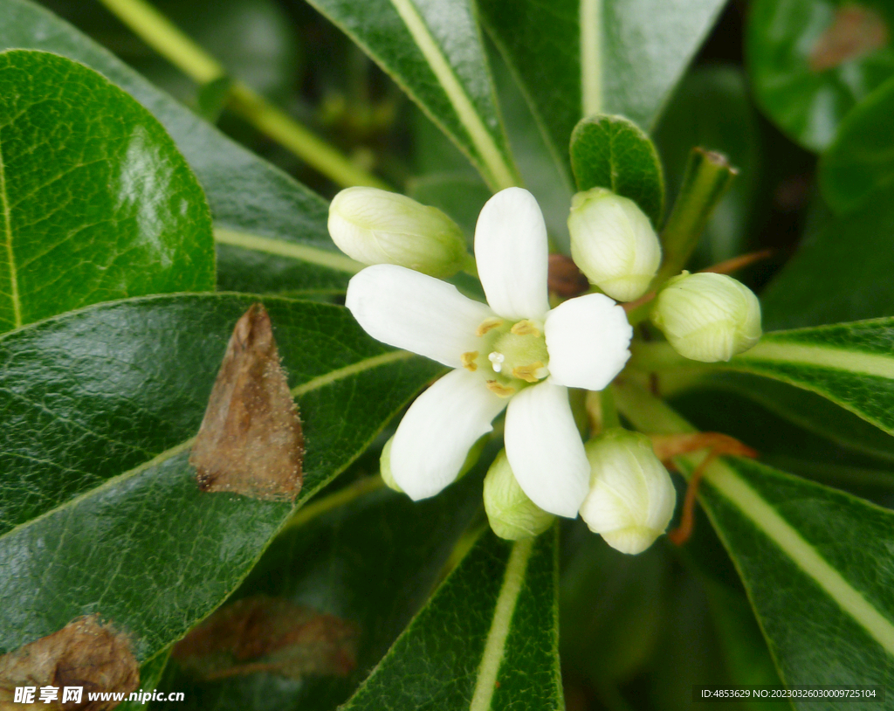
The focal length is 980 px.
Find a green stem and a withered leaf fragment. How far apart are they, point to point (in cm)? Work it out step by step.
Green stem: pixel (693, 209), depth ≈ 8.5 cm
Withered leaf fragment: pixel (251, 420), depth ≈ 7.5 cm
Gap in the image plane ≈ 4.0 cm
Depth gap = 8.5 - 7.5 = 1.0 cm
Straight-line distance = √(gap in the image plane² + depth gap²) = √(4.0² + 1.0²) = 4.1 cm
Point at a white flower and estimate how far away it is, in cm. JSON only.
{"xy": [497, 360], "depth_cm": 7.7}
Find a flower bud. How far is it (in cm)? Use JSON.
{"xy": [395, 231], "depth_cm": 7.7}
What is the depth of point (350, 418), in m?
0.08
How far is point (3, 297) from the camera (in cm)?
7.7
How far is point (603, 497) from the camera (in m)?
0.07
